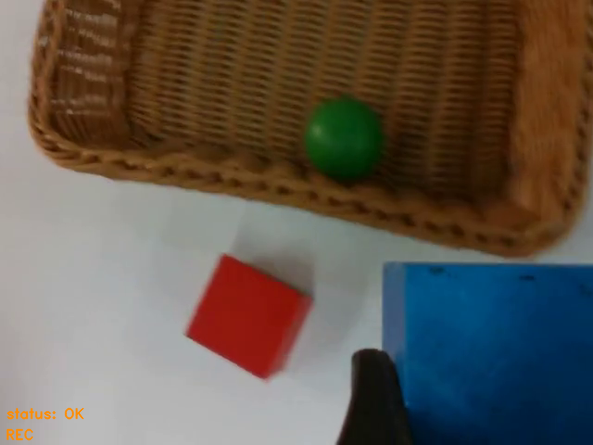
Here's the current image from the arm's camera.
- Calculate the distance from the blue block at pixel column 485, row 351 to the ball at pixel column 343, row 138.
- about 20.9 centimetres
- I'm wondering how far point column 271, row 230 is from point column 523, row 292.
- about 25.0 centimetres
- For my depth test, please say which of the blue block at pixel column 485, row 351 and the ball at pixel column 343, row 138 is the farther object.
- the ball
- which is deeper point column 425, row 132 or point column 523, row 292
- point column 425, row 132
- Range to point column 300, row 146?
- about 33.9 centimetres
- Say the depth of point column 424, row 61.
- about 33.7 centimetres
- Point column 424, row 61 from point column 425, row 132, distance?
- about 4.4 centimetres
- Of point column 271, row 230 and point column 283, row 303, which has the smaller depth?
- point column 283, row 303
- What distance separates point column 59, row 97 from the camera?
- about 32.3 centimetres
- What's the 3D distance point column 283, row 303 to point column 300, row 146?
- about 10.2 centimetres
